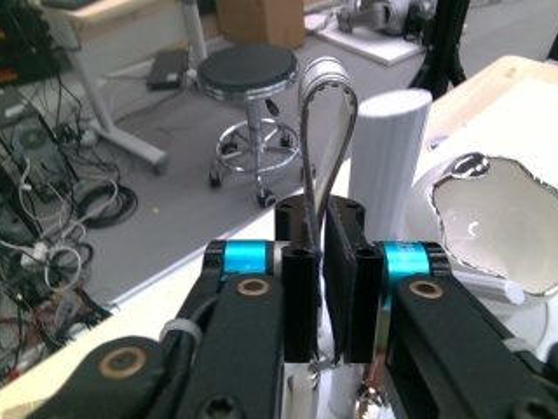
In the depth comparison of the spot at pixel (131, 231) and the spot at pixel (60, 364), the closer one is the spot at pixel (60, 364).
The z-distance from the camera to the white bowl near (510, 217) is 0.3 m.
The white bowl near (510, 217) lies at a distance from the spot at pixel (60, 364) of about 0.4 m.
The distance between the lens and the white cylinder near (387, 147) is 0.1 m.
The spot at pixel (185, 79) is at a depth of 2.1 m.
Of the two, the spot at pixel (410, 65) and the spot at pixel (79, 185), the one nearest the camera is the spot at pixel (79, 185).
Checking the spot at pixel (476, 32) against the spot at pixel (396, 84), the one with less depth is the spot at pixel (396, 84).
